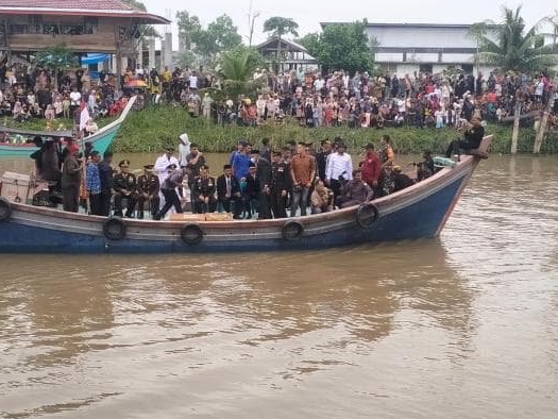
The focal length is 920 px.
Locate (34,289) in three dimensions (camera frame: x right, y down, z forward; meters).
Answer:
(-2.96, 0.97, 11.08)

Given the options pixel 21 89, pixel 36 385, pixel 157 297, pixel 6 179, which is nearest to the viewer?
pixel 36 385

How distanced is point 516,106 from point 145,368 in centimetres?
2385

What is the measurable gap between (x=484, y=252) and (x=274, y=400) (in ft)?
23.1

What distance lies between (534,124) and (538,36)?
3.88 m

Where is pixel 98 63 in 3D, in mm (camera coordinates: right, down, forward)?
(-6695, -5415, 33940)

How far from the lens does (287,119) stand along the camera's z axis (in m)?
29.1

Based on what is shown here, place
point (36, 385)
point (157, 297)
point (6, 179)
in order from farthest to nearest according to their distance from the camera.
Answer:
point (6, 179), point (157, 297), point (36, 385)

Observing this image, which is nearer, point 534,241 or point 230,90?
point 534,241

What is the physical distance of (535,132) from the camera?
3024 centimetres

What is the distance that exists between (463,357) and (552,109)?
23.0 meters

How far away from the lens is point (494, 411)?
7456 mm

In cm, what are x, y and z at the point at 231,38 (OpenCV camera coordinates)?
(-366, -1304, 7010)

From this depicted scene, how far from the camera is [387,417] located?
7.30m

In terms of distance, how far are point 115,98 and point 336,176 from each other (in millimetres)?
17143

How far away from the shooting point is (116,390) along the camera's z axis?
7.71 metres

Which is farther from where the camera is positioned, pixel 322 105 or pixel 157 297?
pixel 322 105

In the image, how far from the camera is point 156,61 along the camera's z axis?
155 ft

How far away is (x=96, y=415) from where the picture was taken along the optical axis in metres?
7.21

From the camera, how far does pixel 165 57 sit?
39.1m

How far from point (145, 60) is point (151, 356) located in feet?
113

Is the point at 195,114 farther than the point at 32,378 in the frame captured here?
Yes

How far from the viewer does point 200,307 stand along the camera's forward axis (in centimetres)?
1039
